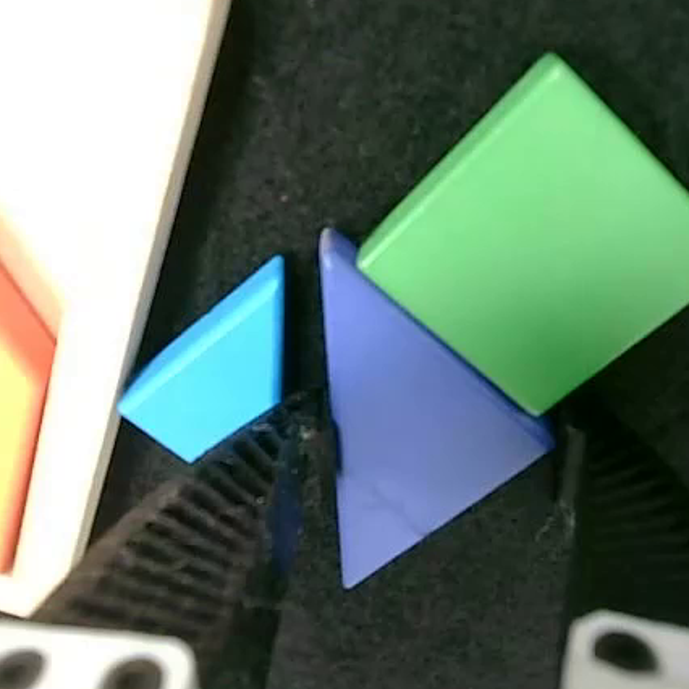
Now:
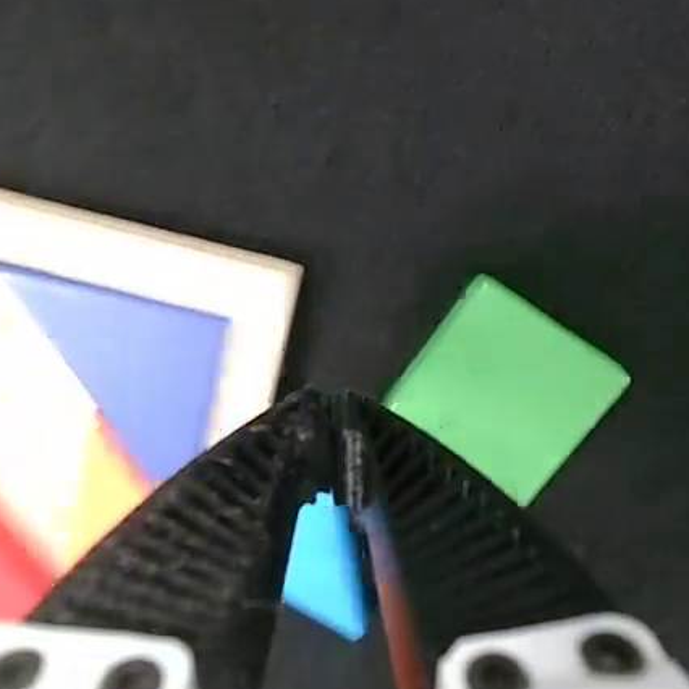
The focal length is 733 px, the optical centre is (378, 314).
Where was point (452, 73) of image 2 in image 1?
out of view
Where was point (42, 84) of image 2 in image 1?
out of view
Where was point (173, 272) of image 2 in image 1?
out of view
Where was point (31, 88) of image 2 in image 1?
out of view
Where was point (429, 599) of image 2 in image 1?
on the gripper
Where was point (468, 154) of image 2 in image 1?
out of view
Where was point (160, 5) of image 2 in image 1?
out of view
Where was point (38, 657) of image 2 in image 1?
on the gripper
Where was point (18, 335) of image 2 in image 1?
out of view
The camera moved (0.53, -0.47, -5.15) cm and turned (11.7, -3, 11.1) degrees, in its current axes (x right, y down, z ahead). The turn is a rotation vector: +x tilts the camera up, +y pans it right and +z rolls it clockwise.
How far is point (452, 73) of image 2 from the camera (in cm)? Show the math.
In image 1: out of view, so can't triangulate
Estimated depth ≈ 13.4 cm
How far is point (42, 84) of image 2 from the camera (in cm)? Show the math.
In image 1: out of view, so can't triangulate
Estimated depth ≈ 13.6 cm
